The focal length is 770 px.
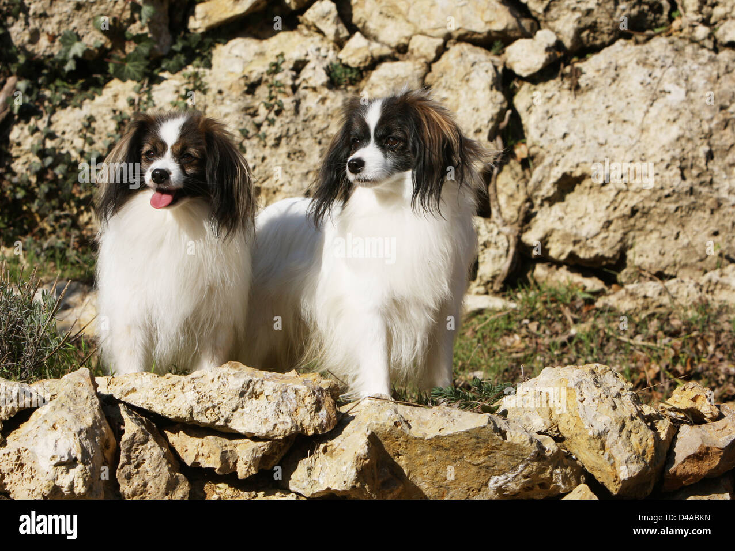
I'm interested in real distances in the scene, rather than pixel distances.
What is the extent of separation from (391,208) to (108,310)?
1723 mm

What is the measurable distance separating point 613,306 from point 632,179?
3.87 ft

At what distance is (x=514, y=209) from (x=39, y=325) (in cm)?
456

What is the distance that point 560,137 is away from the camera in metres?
7.12

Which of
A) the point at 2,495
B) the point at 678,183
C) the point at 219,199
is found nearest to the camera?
the point at 2,495

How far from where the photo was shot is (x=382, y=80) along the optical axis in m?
7.29

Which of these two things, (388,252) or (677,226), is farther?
(677,226)

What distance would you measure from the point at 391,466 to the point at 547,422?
0.80 meters

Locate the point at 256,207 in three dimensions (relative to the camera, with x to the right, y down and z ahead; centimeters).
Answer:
(-73, -44, 502)

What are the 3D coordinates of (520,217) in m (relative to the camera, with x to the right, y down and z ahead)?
(1.46, -0.55, 7.30)

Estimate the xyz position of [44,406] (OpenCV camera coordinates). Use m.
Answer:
(-1.47, 0.60, 3.50)

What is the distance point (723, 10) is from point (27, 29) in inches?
257

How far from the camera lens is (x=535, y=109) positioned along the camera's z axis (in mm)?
7216

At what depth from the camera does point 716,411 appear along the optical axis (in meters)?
4.06

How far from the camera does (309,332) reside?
5018mm

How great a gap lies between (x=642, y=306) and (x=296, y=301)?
3.69 m

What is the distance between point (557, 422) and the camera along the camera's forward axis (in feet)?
12.3

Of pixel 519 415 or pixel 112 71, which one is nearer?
pixel 519 415

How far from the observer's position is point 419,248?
4.34 m

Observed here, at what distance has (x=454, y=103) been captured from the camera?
7210 millimetres

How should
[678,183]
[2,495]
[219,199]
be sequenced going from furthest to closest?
[678,183] > [219,199] > [2,495]

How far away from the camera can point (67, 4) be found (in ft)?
23.7

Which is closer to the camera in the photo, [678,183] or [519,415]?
[519,415]
